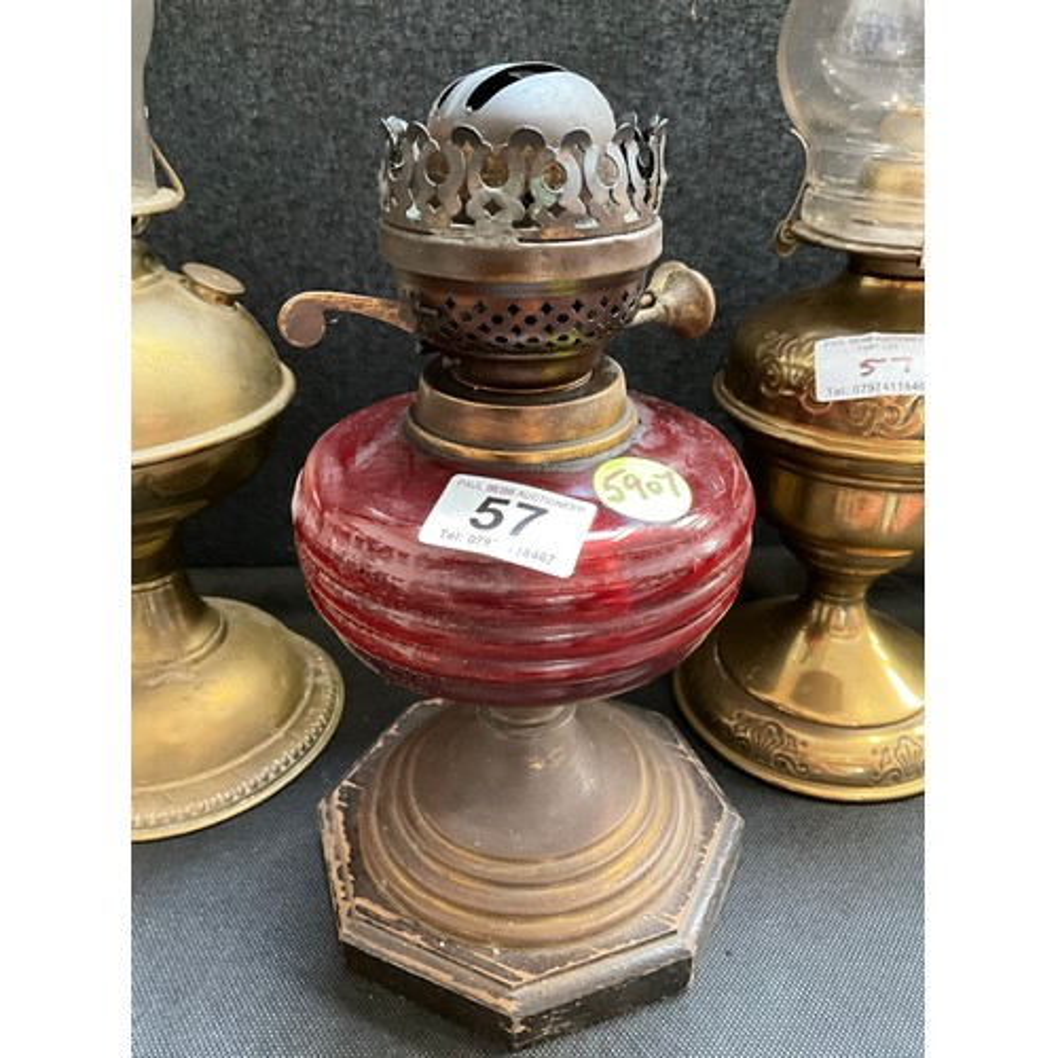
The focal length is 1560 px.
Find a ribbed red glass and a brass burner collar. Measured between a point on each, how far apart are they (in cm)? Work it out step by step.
Ribbed red glass: pixel (511, 602), depth ≈ 45.3 cm
Brass burner collar: pixel (521, 257), depth ≈ 44.6 cm
Gap across the image ≈ 9.9 cm
Depth gap = 45.3 - 44.6 = 0.7 cm
Total distance = sqrt(gap across the image^2 + depth gap^2) = sqrt(9.9^2 + 0.7^2) = 9.9 cm
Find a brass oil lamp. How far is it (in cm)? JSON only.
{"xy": [525, 572], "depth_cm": 45.4}
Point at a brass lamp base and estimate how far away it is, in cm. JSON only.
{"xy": [527, 864], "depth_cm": 53.7}
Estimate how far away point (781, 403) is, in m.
0.586
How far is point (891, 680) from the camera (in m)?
0.645
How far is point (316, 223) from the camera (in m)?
0.699
